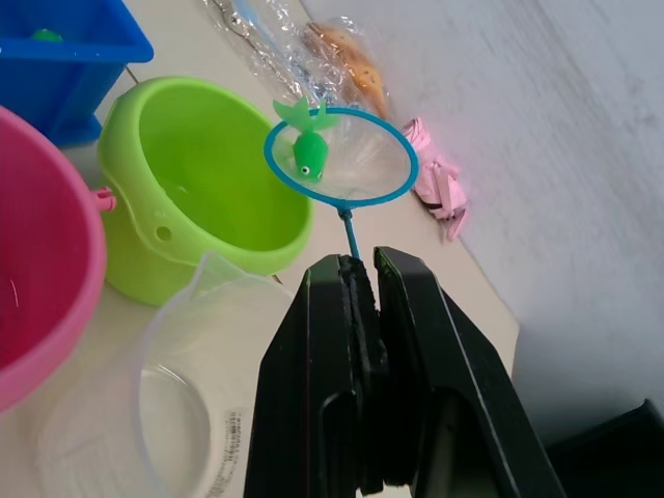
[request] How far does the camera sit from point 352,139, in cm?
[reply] 20.2 cm.
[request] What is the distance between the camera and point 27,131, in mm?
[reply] 139 mm.
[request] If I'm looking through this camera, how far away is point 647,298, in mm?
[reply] 603 mm.
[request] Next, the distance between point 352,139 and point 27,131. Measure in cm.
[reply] 13.2 cm.
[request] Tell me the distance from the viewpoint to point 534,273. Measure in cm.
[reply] 65.2 cm.
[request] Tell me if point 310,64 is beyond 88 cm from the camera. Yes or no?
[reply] No.
